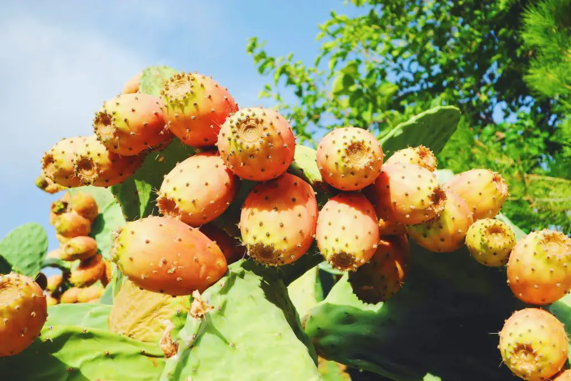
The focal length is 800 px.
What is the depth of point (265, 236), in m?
0.54
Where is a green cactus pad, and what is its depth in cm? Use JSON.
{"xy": [148, 181], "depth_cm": 65.6}
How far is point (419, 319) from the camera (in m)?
0.68
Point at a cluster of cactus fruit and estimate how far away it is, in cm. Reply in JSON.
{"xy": [76, 252], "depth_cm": 100.9}
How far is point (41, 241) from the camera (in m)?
0.91
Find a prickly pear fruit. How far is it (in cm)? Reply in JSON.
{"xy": [167, 256], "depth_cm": 52.7}
